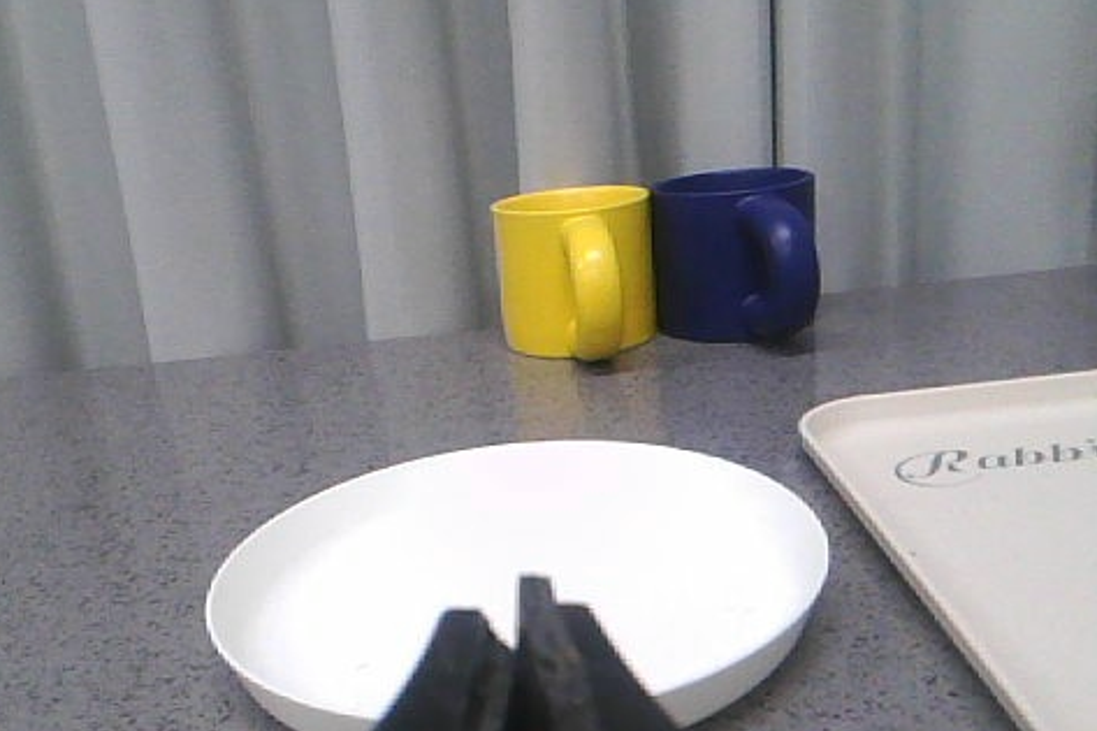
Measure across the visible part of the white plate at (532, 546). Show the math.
Real size ≈ 17.8 cm
Edge pixels: (204, 614), (828, 567)
Size in the image = sqrt((828 - 204)^2 + (614 - 567)^2) = 626 px
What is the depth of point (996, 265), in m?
0.694
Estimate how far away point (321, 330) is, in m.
0.734
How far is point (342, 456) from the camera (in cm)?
51.3
